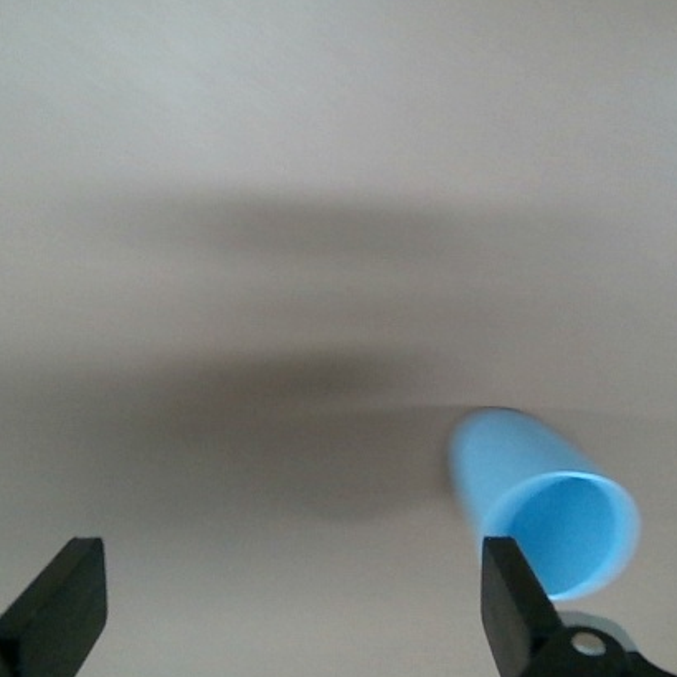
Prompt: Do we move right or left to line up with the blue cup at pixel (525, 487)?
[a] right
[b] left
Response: a

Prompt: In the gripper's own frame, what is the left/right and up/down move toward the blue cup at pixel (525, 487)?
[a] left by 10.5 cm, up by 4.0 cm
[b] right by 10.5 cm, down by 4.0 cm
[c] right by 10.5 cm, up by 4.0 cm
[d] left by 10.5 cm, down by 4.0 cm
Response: b

